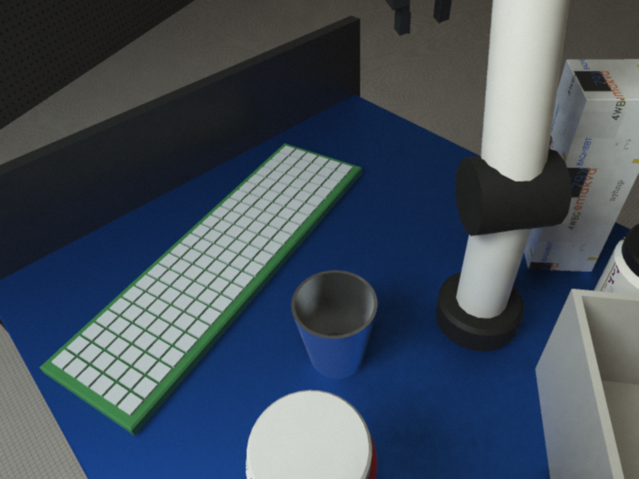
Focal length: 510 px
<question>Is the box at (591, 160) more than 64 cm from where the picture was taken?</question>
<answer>no</answer>
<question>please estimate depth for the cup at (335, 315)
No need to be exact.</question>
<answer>approximately 52 cm</answer>
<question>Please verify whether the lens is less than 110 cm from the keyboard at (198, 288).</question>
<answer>yes</answer>
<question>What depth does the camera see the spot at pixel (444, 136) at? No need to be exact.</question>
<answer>approximately 219 cm</answer>
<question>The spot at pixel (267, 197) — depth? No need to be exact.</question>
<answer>approximately 67 cm</answer>
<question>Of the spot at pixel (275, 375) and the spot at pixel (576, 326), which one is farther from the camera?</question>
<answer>the spot at pixel (275, 375)</answer>
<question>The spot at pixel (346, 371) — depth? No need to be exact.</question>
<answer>approximately 49 cm</answer>
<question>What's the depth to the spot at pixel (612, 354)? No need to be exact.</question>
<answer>approximately 45 cm</answer>
